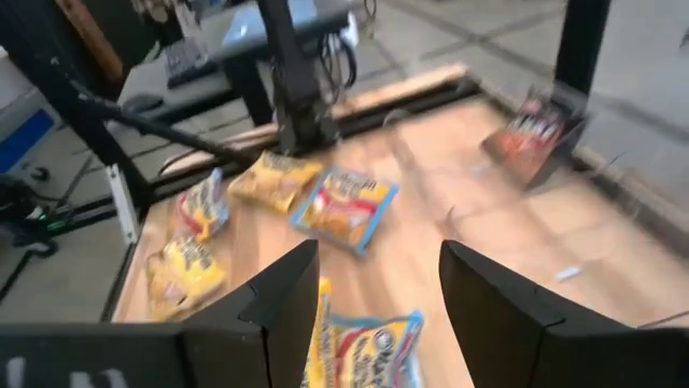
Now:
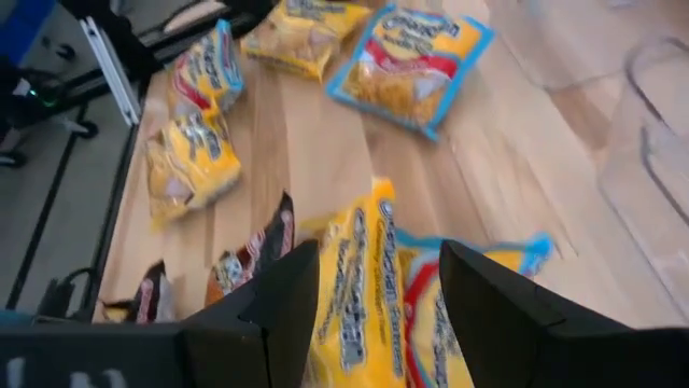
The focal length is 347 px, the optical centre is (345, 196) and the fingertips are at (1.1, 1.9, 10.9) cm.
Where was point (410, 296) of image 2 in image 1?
[340, 354]
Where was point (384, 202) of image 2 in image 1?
[325, 293]
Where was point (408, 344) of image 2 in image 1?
[337, 381]
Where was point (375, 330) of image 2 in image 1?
[315, 371]
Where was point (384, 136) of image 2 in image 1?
[329, 252]
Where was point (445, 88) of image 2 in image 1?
[368, 222]
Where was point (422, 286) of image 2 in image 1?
[347, 346]
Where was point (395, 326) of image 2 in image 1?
[329, 371]
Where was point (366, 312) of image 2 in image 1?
[310, 358]
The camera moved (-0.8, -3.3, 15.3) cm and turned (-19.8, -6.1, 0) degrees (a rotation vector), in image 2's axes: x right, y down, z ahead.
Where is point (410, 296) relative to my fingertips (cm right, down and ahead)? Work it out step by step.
Match in image 1: (340, 354)
Lens distortion: small
With the camera's turn undone = (340, 354) rotated by (19.8, 6.1, 0) degrees = (376, 225)
Disparity in y = 225 - 296 = -71 px
Pixels from centre = 225 - 196 = 29 px
Depth = (focal length · move down - pixels from centre · move ahead) / disparity = (347 · (-3.3) - 29 · 15.3) / (-71) = (-1145.1 - 443.7) / (-71) = -1588.8 / (-71) = 22.4 cm
Right of the camera = (x - centre x) · depth / focal length = (410 - 345) · 22.4 / 347 = 4.2 cm
Down from the camera = (y - centre y) · depth / focal length = (296 - 196) · 22.4 / 347 = 6.5 cm
Offset = (right, down, depth) - fingertips = (4.2, 6.5, 22.4) - (1.1, 1.9, 10.9) = (3.1, 4.6, 11.5) cm
Between the fingers? no
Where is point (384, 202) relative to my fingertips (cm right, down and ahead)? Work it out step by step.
Match in image 1: (325, 293)
Lens distortion: small
With the camera's turn undone = (325, 293) rotated by (19.8, 6.1, 0) degrees = (362, 171)
Disparity in y = 171 - 202 = -31 px
Pixels from centre = 171 - 196 = -25 px
Depth = (focal length · move down - pixels from centre · move ahead) / disparity = (347 · (-3.3) - (-25) · 15.3) / (-31) = (-1145.1 - (-382.5)) / (-31) = -762.6 / (-31) = 24.6 cm
Right of the camera = (x - centre x) · depth / focal length = (384 - 345) · 24.6 / 347 = 2.8 cm
Down from the camera = (y - centre y) · depth / focal length = (202 - 196) · 24.6 / 347 = 0.4 cm
Offset = (right, down, depth) - fingertips = (2.8, 0.4, 24.6) - (1.1, 1.9, 10.9) = (1.7, -1.5, 13.7) cm
Between the fingers? no
